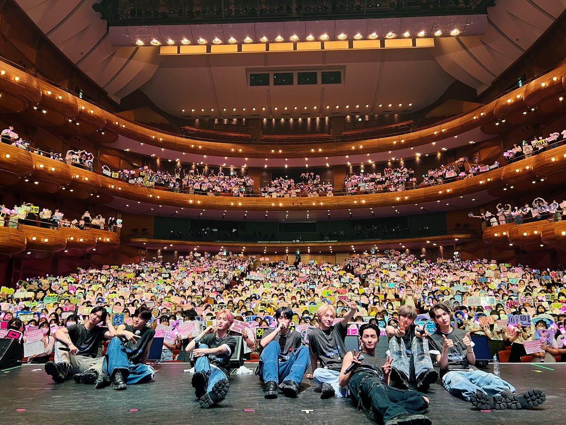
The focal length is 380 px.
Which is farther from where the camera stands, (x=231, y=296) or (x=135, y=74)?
(x=135, y=74)

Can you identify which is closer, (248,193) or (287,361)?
(287,361)

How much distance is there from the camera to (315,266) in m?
23.6

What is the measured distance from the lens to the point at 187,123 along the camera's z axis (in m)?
36.1

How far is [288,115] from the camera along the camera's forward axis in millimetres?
36312

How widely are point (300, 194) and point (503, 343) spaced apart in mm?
23412

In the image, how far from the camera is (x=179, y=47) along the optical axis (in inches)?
1032

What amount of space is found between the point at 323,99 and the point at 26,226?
24.6 metres

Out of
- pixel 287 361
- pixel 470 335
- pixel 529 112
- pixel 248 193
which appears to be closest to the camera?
pixel 287 361

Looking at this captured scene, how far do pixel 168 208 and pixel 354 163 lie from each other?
646 inches

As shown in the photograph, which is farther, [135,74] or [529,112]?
[135,74]

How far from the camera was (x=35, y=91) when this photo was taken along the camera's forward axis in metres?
17.5

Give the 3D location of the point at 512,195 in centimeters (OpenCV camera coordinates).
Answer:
(1522, -114, 2541)

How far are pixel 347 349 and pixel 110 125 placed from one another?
78.4 feet

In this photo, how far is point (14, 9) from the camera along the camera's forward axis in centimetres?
1950

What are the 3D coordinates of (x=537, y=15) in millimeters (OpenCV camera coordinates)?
(13609, -10506, 20484)

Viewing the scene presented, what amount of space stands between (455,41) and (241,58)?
50.4 ft

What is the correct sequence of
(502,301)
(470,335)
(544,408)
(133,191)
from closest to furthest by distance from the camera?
1. (544,408)
2. (470,335)
3. (502,301)
4. (133,191)

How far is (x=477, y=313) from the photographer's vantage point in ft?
29.4

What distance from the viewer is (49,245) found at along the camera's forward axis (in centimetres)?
1866

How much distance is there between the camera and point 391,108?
114 feet

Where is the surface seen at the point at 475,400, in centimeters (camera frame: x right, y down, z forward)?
(198, 193, 394)

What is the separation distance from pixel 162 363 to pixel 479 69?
27832 millimetres
